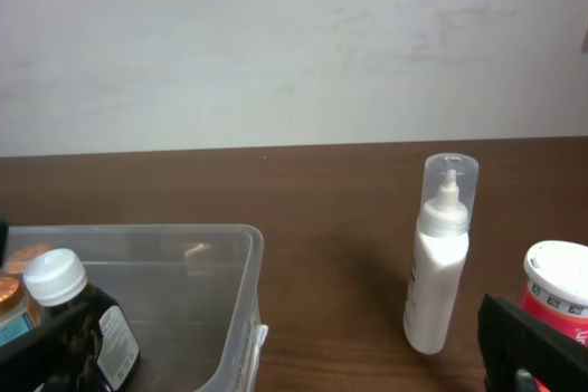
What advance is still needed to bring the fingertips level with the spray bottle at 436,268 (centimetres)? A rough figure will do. 11 centimetres
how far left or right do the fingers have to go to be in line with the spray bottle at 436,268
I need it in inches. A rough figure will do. 4 inches right
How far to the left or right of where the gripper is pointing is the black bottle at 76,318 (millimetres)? 42 millimetres left
